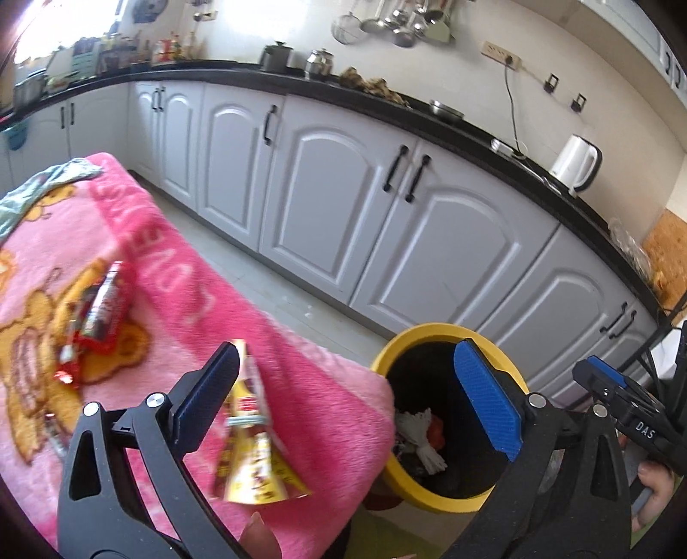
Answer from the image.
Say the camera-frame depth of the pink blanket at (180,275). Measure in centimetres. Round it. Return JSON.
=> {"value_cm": 23}
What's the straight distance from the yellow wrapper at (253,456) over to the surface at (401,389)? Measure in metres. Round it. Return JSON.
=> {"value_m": 0.36}
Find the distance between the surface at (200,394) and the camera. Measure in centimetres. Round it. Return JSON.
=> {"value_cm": 7}
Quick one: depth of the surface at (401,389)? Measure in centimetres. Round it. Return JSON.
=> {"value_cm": 43}
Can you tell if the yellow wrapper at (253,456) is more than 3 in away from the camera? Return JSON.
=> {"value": true}
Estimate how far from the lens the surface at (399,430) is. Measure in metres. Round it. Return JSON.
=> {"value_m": 0.39}
